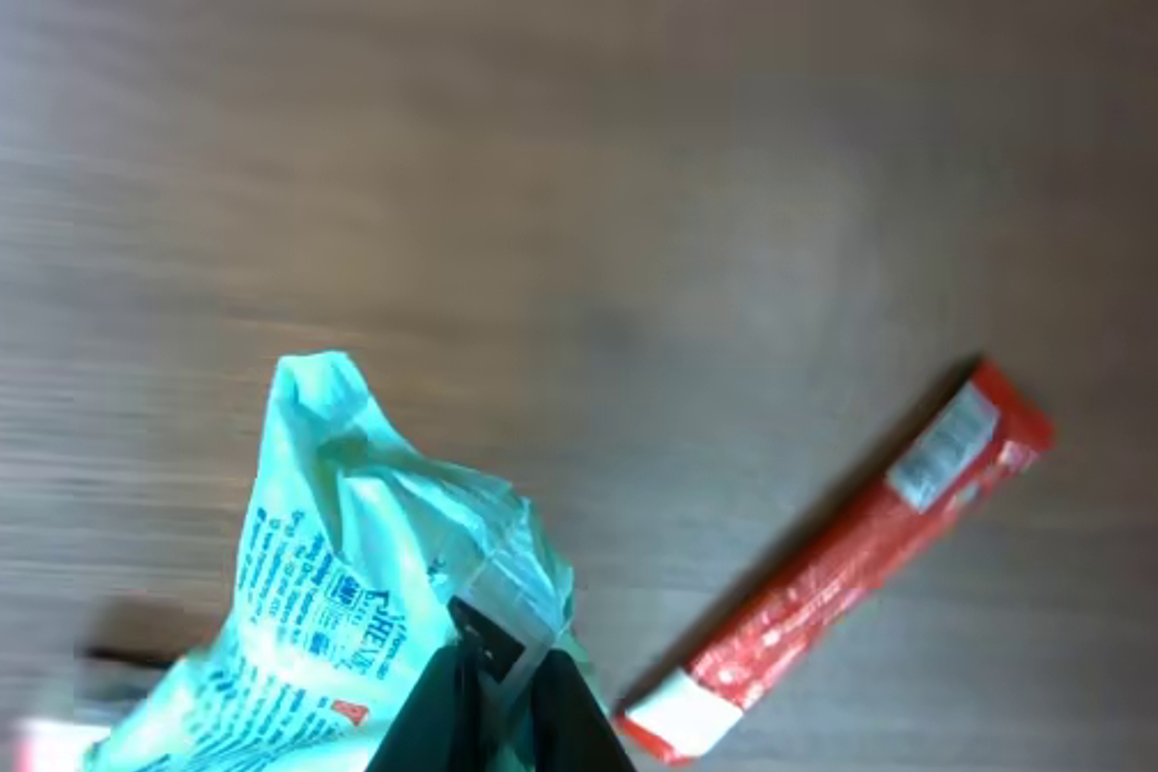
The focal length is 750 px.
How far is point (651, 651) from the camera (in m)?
0.233
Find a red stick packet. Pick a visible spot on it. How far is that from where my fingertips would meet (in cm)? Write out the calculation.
Where the fingertips would meet: at (505, 685), depth ≈ 9.5 cm
Red stick packet: at (982, 439), depth ≈ 21.2 cm
Forward = object depth - fingertip depth = 21.2 - 9.5 = 11.7 cm
Right of the fingertips ≈ 13.6 cm
Down from the fingertips ≈ -2.7 cm
Distance = sqrt(forward^2 + right^2 + down^2) = sqrt(11.7^2 + 13.6^2 + (-2.7)^2) = 18.1 cm
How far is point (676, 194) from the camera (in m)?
0.176
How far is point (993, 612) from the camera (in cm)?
24.9
